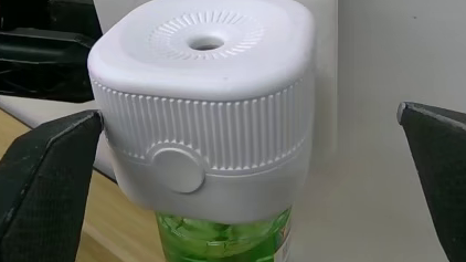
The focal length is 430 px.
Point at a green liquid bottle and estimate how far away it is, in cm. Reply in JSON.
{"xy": [221, 248], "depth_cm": 12.3}
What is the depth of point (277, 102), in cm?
9.2
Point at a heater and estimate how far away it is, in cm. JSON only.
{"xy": [204, 94], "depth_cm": 8.9}
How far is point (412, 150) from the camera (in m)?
0.098
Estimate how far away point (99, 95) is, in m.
0.098
